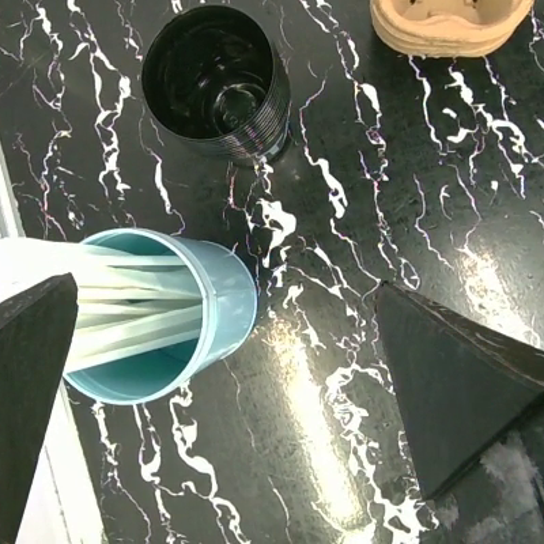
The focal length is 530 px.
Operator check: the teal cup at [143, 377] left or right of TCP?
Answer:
left
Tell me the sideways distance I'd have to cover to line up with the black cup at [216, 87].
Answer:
left 1.1 cm
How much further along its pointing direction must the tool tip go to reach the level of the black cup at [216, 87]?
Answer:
26.6 cm
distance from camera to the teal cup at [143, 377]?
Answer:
35.5 cm
